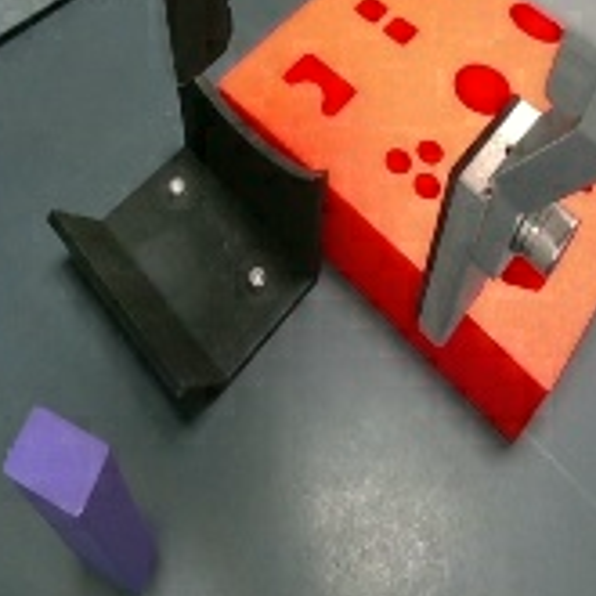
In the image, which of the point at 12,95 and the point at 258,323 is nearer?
the point at 258,323

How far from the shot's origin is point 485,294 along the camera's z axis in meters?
0.288

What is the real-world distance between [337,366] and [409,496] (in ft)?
0.217

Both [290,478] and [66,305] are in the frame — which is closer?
[290,478]

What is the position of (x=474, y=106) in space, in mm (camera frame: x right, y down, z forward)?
(120, -98, 382)

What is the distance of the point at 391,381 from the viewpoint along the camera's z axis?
0.322m

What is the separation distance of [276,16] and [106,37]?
13.6 centimetres

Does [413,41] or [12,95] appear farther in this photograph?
[12,95]

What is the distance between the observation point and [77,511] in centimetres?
18.8

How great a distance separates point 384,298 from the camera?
0.330m

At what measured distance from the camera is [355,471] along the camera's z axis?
0.300 meters

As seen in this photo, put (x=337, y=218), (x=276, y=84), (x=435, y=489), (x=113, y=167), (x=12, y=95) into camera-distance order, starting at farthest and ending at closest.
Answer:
(x=12, y=95), (x=113, y=167), (x=276, y=84), (x=337, y=218), (x=435, y=489)

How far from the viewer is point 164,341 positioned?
29.6cm

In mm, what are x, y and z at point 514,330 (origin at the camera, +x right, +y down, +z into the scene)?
(106, 12, 280)

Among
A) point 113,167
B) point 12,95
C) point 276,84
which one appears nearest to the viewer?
point 276,84

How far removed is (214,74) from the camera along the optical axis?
42.2 centimetres

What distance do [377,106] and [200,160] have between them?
0.394 ft

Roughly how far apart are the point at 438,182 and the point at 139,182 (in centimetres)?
19.6

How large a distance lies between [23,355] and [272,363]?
0.475ft

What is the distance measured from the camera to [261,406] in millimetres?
314

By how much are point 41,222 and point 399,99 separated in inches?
9.31

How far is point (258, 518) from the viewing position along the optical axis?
0.289 meters

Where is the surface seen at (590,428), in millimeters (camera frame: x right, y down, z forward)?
(160, 53, 314)
